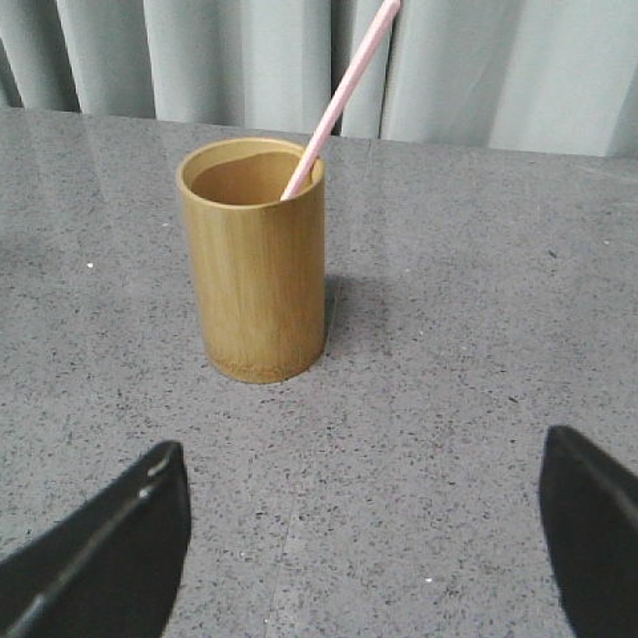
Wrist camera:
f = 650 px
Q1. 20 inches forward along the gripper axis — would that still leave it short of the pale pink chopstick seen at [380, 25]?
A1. No

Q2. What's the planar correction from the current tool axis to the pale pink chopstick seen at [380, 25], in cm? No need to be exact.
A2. Right: 1 centimetre, up: 9 centimetres

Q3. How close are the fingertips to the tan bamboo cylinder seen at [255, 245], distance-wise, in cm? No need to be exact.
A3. 24 centimetres

